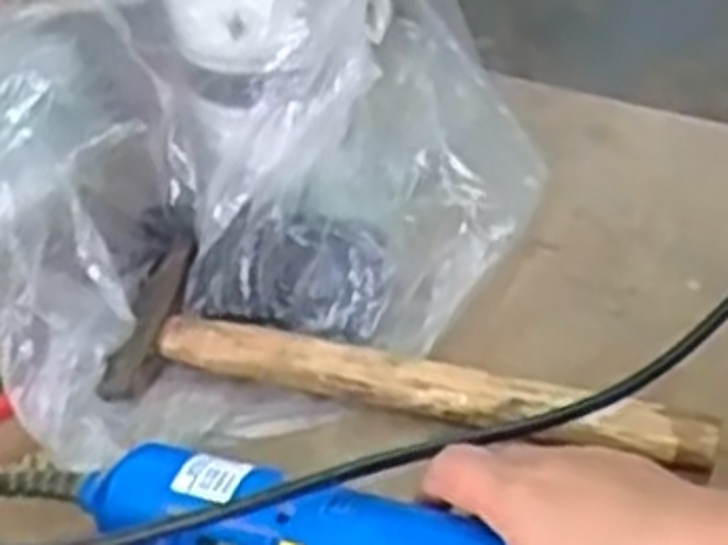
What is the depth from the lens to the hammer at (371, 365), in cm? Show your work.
Opposite edges: (111, 353), (720, 432)
True size across the line of sight ~ 24.0 cm
Size in pixels = sqrt((720 - 111)**2 + (432 - 353)**2) = 614 px
Focal length ~ 1290 px
Depth = focal length * true size / size in pixels = 1290 * 24.0 / 614 = 50.4 cm
